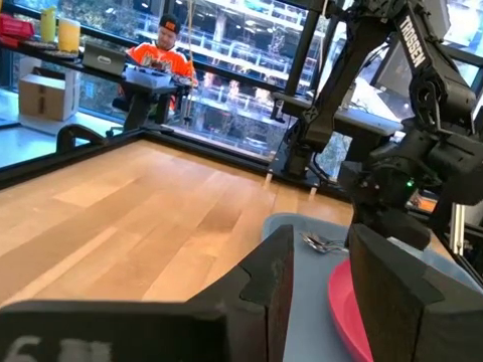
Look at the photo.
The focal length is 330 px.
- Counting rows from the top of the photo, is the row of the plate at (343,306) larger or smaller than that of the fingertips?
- larger
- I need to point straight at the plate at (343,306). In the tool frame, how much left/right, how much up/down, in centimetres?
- 5.3 cm right / 21.2 cm down
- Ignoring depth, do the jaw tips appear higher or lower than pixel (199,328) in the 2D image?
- higher
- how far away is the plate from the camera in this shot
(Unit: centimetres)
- 38.5 cm
